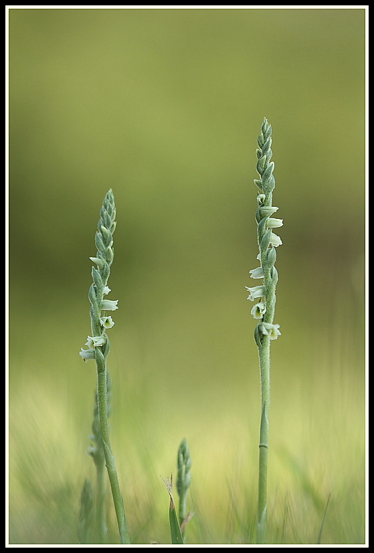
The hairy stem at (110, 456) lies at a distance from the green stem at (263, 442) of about 46 millimeters.
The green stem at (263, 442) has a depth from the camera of 246 millimeters.
